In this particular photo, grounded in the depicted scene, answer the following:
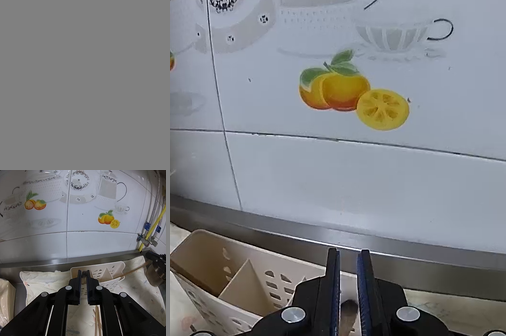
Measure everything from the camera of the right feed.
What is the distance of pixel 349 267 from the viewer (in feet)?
1.020

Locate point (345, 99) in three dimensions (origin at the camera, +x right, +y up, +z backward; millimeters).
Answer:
(6, 60, -256)

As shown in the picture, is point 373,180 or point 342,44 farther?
point 373,180

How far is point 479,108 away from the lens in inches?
8.72

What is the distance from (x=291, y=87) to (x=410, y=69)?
10.9 cm

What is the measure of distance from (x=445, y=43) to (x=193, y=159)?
321mm

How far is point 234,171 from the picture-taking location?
0.337 m

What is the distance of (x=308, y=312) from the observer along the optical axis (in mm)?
78

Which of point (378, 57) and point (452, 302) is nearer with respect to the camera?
point (378, 57)

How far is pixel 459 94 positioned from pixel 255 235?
0.877 feet

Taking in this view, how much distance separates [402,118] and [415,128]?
0.015 meters

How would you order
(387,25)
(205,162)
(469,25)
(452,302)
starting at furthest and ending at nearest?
1. (205,162)
2. (452,302)
3. (387,25)
4. (469,25)

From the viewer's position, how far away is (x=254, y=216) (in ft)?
1.169

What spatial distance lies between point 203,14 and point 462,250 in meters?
0.370

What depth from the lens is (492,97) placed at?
213mm

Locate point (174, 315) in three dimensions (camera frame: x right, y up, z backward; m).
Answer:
(-0.230, -0.201, -0.328)

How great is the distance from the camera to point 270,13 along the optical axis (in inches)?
9.25

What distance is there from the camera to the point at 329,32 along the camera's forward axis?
0.230m

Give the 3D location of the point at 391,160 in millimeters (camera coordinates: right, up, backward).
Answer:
(50, 7, -270)

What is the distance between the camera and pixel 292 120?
0.924 ft

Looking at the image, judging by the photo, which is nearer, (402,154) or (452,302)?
(402,154)

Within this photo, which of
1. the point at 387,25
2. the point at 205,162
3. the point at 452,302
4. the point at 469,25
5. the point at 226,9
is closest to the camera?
the point at 469,25

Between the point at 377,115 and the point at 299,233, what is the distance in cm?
16.0
